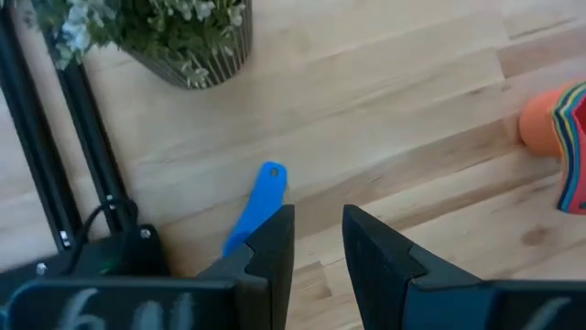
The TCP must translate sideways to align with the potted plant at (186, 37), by 7.7 cm to the left.
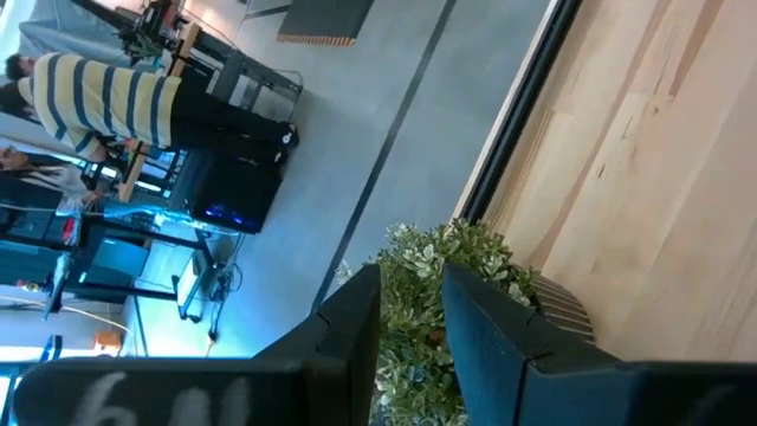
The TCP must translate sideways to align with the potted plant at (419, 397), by 1.2 cm to the right.
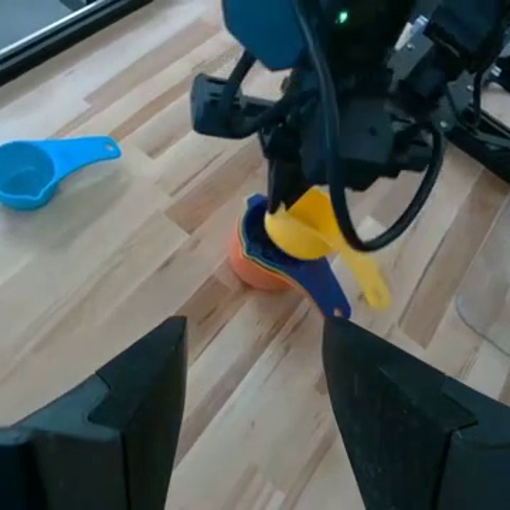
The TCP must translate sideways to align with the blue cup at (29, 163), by 20.2 cm to the left.
